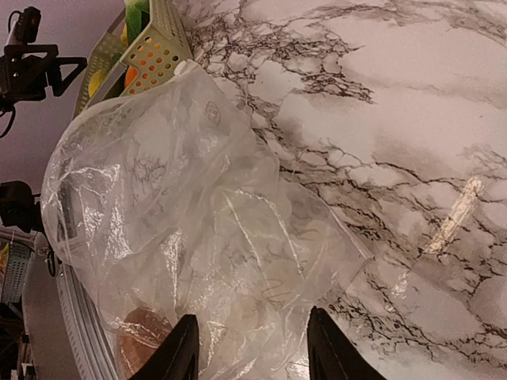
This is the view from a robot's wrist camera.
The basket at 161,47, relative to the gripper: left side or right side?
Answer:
left
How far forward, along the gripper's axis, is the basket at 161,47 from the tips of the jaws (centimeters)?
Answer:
28.5
